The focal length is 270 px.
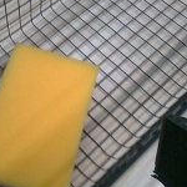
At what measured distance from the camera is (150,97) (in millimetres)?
251

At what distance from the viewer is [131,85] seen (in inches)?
9.97

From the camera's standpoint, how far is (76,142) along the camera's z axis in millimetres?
186

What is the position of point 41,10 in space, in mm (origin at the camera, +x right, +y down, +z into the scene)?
(-51, -82, 268)

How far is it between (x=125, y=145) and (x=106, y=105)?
3.7cm

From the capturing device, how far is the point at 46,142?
0.593ft

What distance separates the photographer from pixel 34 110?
0.19 meters

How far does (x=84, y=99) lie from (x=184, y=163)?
0.12 meters

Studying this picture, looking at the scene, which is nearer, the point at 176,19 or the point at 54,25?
the point at 54,25

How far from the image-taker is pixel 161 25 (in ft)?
0.94

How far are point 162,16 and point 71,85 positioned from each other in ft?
0.46

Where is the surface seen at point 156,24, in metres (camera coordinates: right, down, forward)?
(0.059, -0.067, 0.288)

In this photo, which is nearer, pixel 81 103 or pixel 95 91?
pixel 81 103

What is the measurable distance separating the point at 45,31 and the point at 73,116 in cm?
10.5

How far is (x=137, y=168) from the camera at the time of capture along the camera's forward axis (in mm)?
222

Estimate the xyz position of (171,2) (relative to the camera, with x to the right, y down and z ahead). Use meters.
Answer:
(0.075, -0.090, 0.302)

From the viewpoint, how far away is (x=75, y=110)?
7.70 inches

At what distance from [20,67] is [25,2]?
9.6 cm

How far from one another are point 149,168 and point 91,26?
0.460 ft

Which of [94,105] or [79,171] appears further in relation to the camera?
[94,105]

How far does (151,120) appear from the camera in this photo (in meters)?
0.24

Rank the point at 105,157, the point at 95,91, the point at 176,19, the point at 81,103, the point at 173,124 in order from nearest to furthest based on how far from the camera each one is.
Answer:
the point at 173,124
the point at 81,103
the point at 105,157
the point at 95,91
the point at 176,19

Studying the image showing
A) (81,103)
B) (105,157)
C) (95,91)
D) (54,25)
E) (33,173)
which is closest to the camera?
(33,173)
